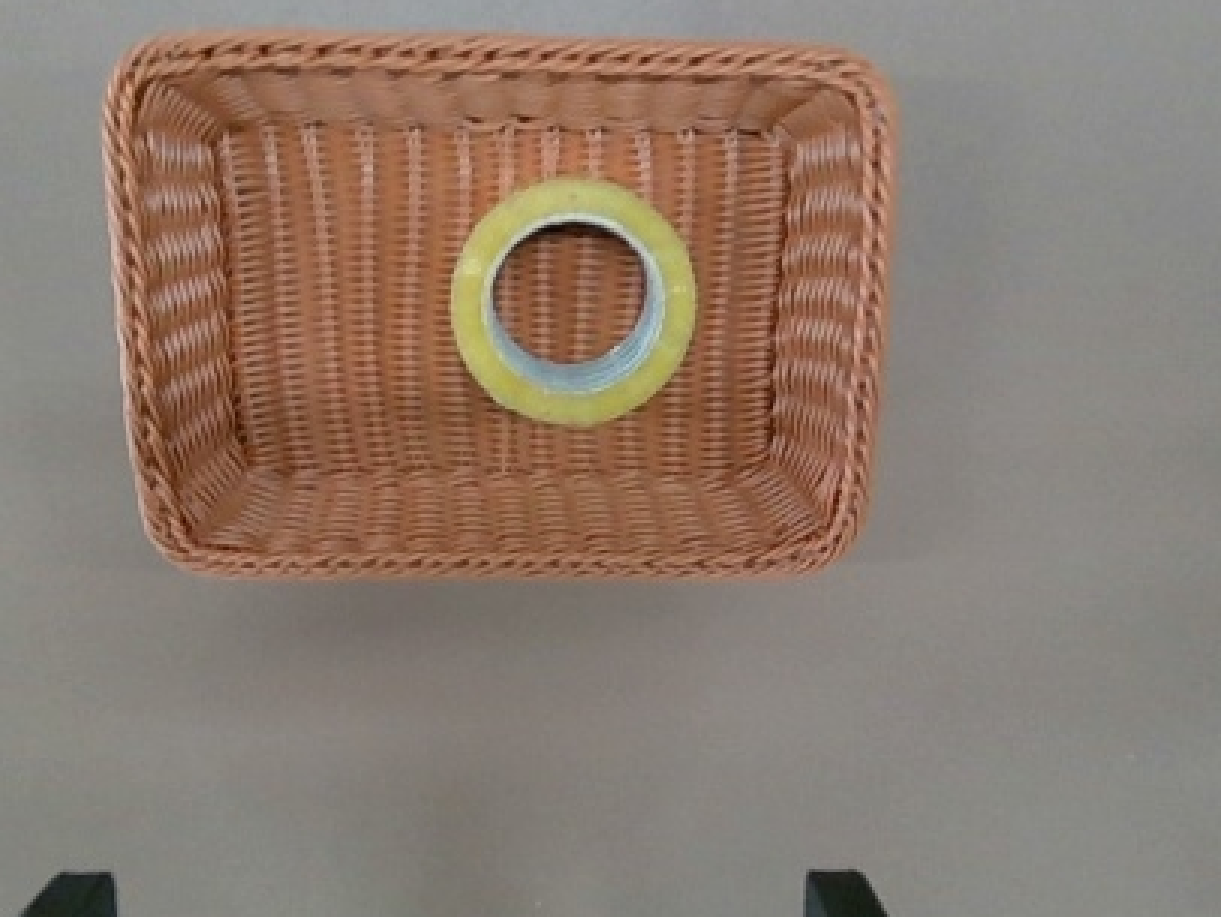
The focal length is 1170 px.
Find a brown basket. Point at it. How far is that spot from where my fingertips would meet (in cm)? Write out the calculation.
Where the fingertips would meet: at (465, 898), depth ≈ 16.4 cm
Brown basket: at (299, 175), depth ≈ 55.5 cm
Forward = object depth - fingertip depth = 55.5 - 16.4 = 39.1 cm
Right of the fingertips ≈ -10.4 cm
Down from the fingertips ≈ -19.7 cm
Distance = sqrt(forward^2 + right^2 + down^2) = sqrt(39.1^2 + (-10.4)^2 + (-19.7)^2) = 45.0 cm
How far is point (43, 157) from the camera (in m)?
0.553
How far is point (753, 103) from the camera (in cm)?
52.8
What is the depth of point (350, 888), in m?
0.669
